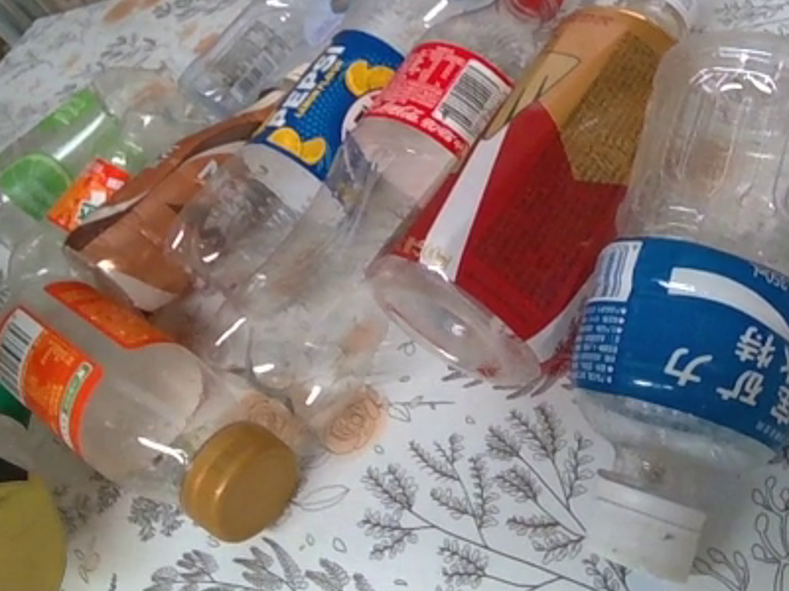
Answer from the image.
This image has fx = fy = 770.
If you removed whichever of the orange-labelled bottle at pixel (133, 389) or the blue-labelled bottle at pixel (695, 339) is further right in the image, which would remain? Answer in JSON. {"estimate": "the orange-labelled bottle"}
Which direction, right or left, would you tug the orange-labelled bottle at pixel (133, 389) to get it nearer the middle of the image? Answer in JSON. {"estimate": "right"}
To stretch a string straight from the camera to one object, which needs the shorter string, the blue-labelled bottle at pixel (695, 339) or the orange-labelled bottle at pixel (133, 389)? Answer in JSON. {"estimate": "the blue-labelled bottle"}
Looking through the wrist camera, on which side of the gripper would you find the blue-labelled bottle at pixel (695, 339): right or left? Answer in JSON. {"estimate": "right"}
